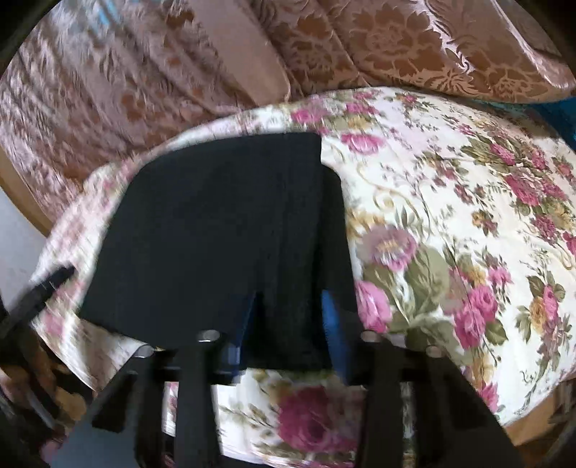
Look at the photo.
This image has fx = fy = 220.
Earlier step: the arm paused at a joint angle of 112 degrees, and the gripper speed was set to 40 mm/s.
Relative to the camera, is the spot at pixel (404, 270) farther off than the spot at pixel (203, 92)? True or false?

false

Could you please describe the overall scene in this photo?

A piece of black fabric, apparently a folded garment, lies on a surface covered with flowery cloth. Shiny brownish material with a raised pattern runs along the back, and dark, blurry gripper parts are visible at the bottom and left edges.

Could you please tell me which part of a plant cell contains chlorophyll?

The chloroplast

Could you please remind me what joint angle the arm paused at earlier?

112 degrees

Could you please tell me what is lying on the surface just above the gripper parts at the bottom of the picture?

A folded black cloth garment

Report the depth value at the spot at pixel (339, 104). Tell me briefly.

351 mm from the camera.

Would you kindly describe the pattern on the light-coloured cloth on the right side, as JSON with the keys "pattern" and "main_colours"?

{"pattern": "floral", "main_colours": ["pink", "green", "cream"]}

